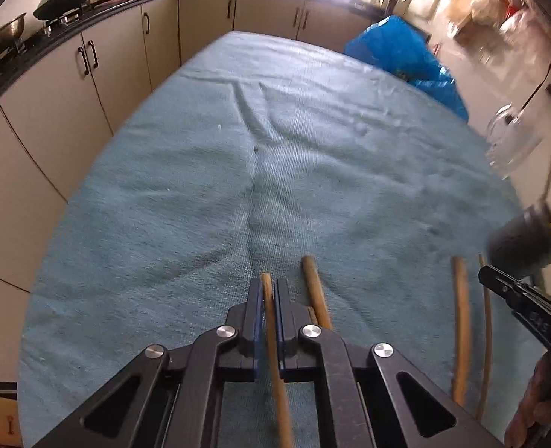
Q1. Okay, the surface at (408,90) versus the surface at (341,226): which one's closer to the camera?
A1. surface at (341,226)

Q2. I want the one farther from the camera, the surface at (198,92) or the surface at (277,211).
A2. surface at (198,92)

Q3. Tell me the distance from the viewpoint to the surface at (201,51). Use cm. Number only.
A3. 27.1

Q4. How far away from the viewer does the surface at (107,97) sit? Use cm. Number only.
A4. 68.4

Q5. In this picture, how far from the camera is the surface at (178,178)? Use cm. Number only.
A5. 15.9

